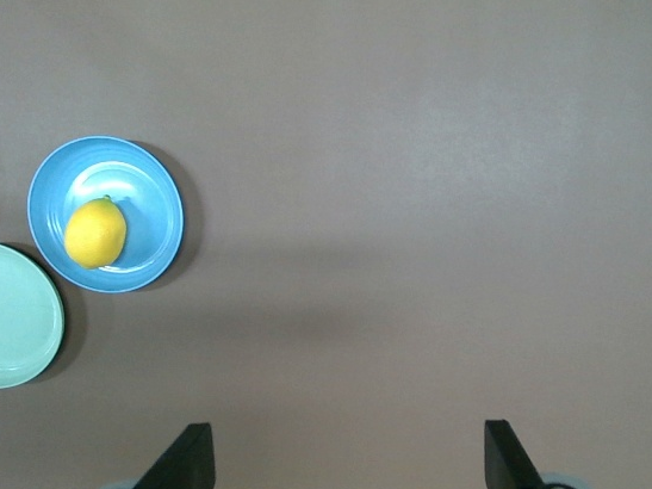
[request] Scanned at equal distance, which of the blue plate at (93, 167) or the lemon at (95, 230) would fill fewer pixels of a time-of-flight sensor's image? Answer in JSON.
[reply] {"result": "the lemon"}
[request] A snug case is made for the lemon at (95, 230) and another for the blue plate at (93, 167). Which case should the gripper reach for to store the lemon at (95, 230), the smaller box or the bigger box? Answer in JSON.
[reply] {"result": "the smaller box"}
